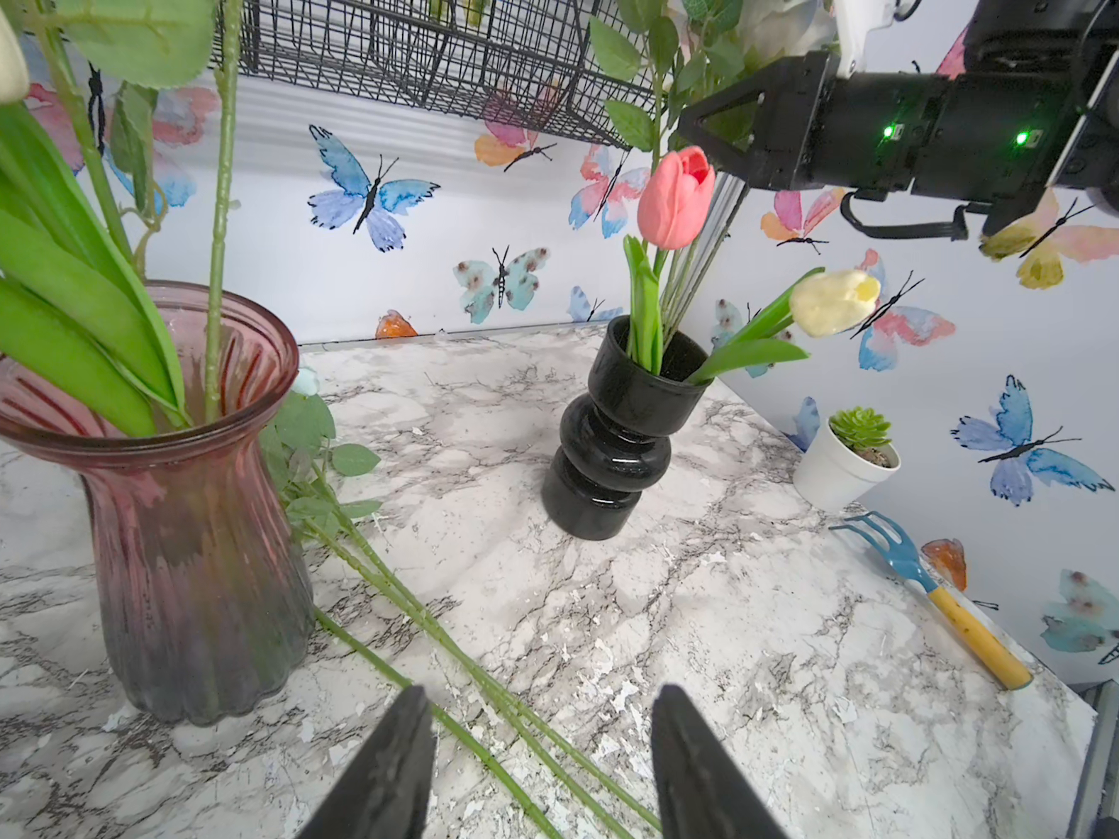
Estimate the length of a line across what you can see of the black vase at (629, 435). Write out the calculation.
Actual size ~ 9.6 cm
Edge pixels: (569, 405), (670, 456)
Size in the image = sqrt((670 - 569)**2 + (456 - 405)**2) = 113 px
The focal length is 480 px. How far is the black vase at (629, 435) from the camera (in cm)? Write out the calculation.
Distance = focal length * actual size / size in the image = 480 * 9.6 / 113 = 40.8 cm
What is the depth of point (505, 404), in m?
0.570
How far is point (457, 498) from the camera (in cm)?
44.9
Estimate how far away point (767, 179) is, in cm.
28.7
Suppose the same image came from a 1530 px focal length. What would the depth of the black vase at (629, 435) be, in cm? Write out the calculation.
Distance = focal length * actual size / size in the image = 1530 * 9.6 / 113 = 130.0 cm
